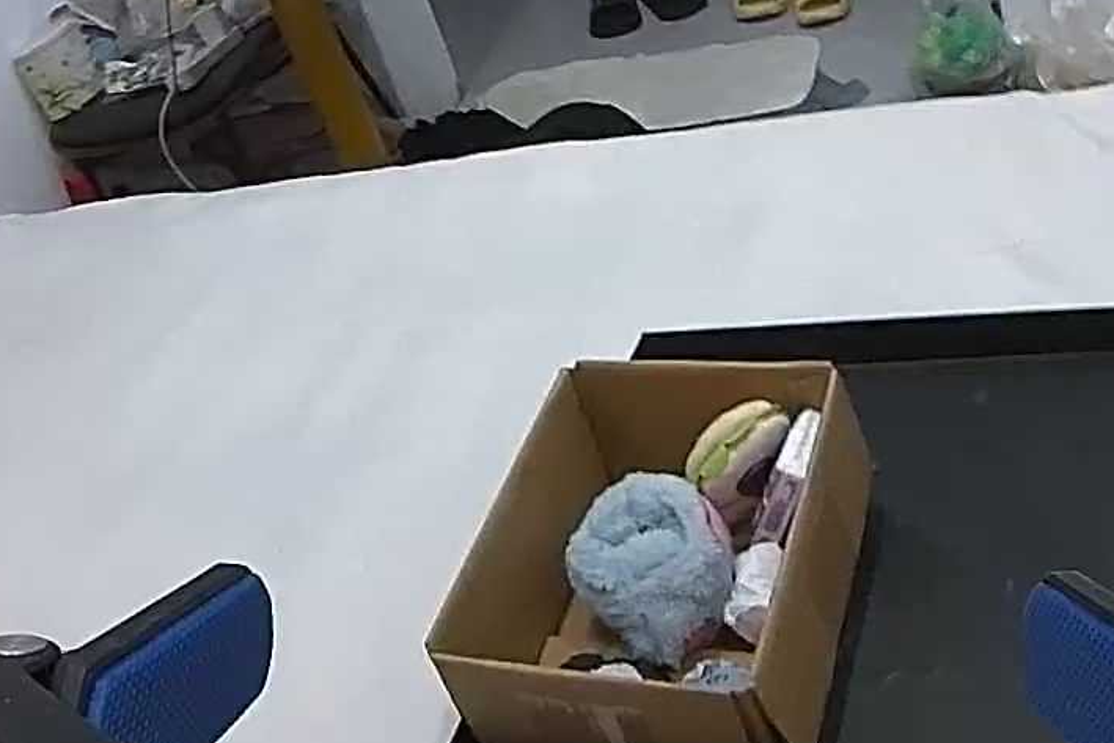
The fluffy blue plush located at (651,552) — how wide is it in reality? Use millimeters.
The fluffy blue plush located at (651,552): about 88 millimeters.

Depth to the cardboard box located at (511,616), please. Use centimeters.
54.5 centimeters, roughly.

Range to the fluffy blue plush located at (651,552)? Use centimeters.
Looks like 53.2 centimeters.

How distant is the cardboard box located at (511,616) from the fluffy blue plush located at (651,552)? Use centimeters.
7.6 centimeters or so.

